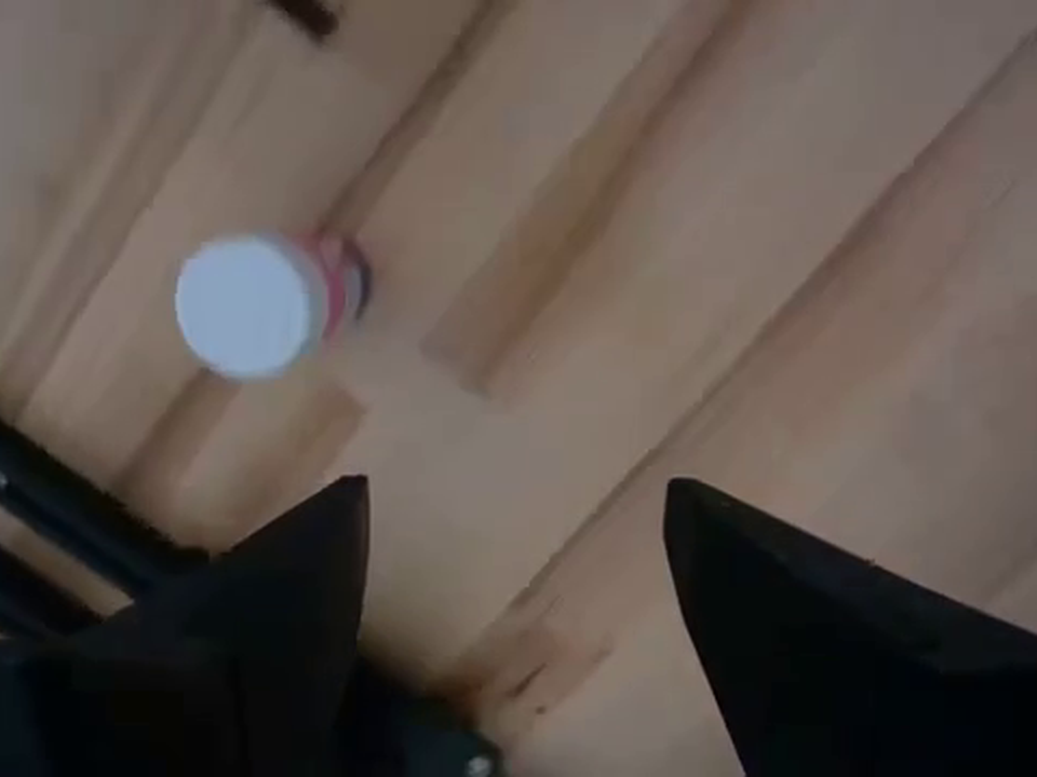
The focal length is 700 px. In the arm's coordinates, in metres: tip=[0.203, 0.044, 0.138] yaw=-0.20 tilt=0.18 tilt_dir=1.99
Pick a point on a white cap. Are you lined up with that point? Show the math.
White cap: at (251, 292)
Spot straight below the gripper: (538, 364)
Offset right in the picture ≈ -0.073 m
Offset up in the picture ≈ 0.031 m
Picture right, in the arm's axes = (cos(yaw), sin(yaw)) = (cos(-0.20), sin(-0.20)) = (0.980, -0.199)
Picture up, in the arm's axes = (-sin(yaw), cos(yaw)) = (0.199, 0.980)
Move = offset right × picture right + offset up × picture up = -0.073 × (0.980, -0.199) + 0.031 × (0.199, 0.980) = (-0.065, 0.045) m
Goal = tip + move = (0.203, 0.044) + (-0.065, 0.045) = (0.138, 0.089) m
Distance to move = √((-0.065)² + 0.045²) = 0.079 m
Lined up (within 0.02 m)? 0.079 ≥ 0.02, so no
